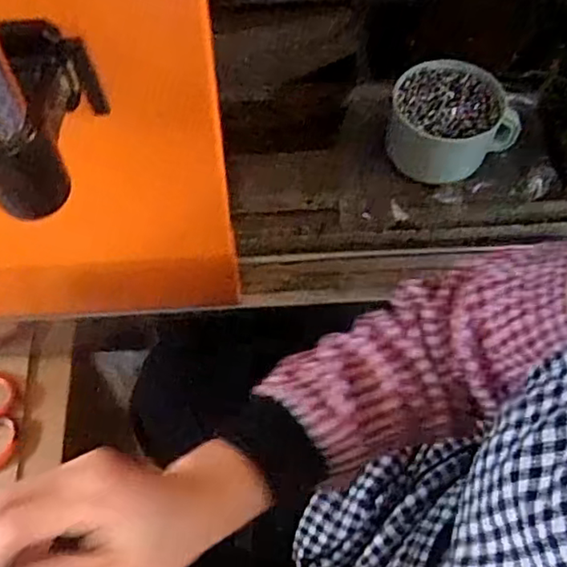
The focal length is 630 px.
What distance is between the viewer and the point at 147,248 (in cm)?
41.2

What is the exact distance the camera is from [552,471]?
0.29 m

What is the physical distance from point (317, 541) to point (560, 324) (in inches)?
10.68

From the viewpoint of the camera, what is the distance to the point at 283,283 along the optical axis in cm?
58.8

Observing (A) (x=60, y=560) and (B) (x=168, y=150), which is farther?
(B) (x=168, y=150)

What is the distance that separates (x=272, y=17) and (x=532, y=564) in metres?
0.48

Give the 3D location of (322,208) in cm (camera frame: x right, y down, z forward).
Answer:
(3.6, -6.9, 60.4)

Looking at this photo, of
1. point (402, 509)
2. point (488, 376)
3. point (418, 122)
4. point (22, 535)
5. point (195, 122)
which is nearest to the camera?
point (22, 535)

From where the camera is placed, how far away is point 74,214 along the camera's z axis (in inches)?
15.68

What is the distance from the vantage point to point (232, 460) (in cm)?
36.9

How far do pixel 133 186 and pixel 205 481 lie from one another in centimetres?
17.7

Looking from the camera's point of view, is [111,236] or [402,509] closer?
[111,236]

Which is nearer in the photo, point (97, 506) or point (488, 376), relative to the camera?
point (97, 506)

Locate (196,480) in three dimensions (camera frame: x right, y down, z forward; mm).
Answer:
(-50, 112, 352)

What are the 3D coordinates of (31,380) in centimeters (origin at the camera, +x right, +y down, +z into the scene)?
(-25.7, 9.9, 63.0)

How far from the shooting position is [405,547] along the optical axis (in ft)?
1.52

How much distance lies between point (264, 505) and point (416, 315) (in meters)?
0.15

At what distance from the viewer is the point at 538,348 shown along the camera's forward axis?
0.35m

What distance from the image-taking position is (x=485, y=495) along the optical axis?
0.33 metres

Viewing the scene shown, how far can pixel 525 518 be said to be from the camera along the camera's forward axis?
290 mm

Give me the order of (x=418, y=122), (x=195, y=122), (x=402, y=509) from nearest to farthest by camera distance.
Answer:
(x=195, y=122) < (x=402, y=509) < (x=418, y=122)

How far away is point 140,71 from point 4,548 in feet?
0.77

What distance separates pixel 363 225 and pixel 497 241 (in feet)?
0.39
